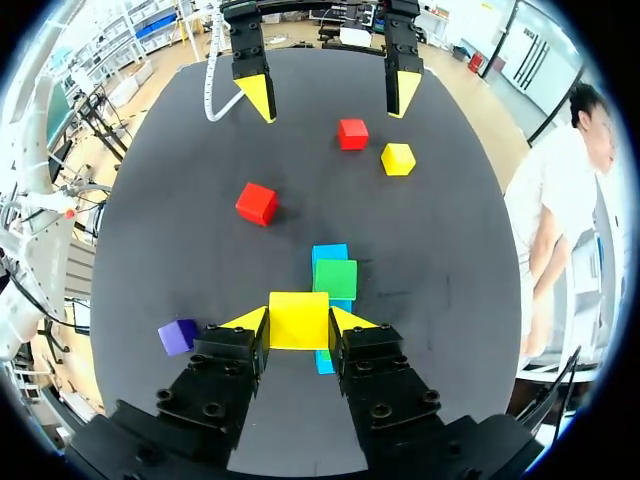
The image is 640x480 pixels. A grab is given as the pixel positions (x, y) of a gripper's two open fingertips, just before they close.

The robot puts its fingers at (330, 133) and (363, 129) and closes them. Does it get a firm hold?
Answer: Yes

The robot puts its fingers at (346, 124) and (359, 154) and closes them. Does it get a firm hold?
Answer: Yes

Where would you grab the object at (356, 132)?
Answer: [[331, 138], [369, 138]]

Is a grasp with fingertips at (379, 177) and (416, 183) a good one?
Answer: No

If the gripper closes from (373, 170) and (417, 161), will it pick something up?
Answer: Yes

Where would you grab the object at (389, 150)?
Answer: [[368, 160], [419, 166]]

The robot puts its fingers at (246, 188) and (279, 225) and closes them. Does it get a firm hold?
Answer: Yes

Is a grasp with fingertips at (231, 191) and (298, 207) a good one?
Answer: Yes

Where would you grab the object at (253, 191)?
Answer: [[255, 244], [276, 180]]

